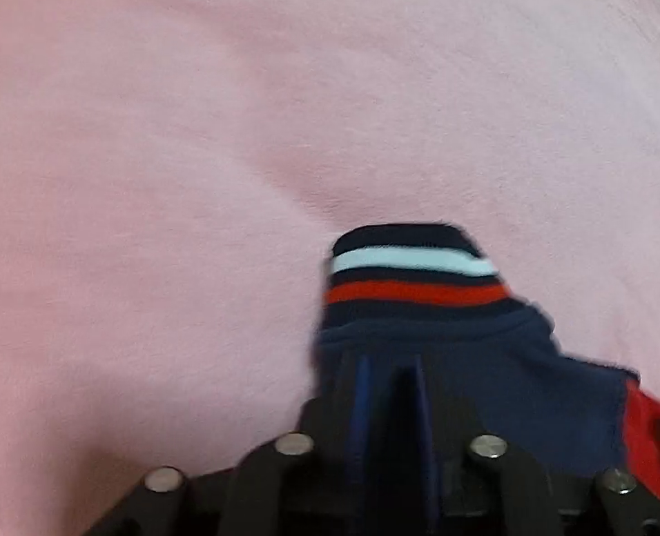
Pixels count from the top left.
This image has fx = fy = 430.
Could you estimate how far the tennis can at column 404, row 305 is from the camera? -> not in frame
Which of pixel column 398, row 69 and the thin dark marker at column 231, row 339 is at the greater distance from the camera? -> thin dark marker not found
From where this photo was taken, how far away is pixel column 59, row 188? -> 171mm
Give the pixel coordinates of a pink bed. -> column 180, row 100
